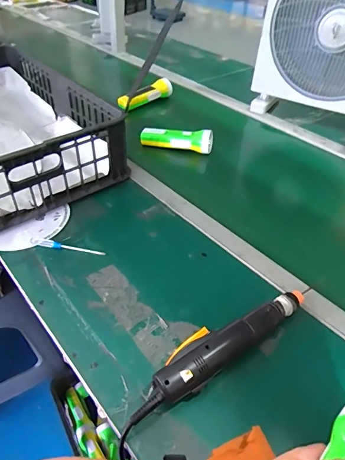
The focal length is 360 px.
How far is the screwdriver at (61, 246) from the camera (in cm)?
61.1
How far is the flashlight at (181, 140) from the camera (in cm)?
87.1
